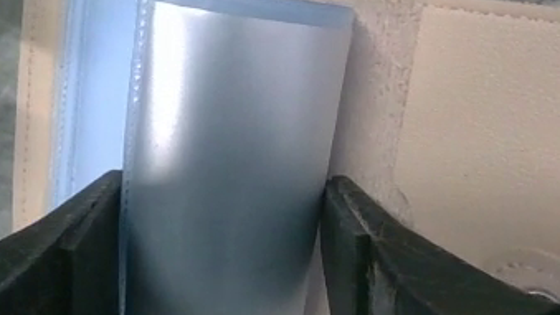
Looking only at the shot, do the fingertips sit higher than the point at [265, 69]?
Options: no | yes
no
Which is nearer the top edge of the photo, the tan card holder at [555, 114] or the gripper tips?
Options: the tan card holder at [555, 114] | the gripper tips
the tan card holder at [555, 114]
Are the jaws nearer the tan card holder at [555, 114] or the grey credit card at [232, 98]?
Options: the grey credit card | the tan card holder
the grey credit card
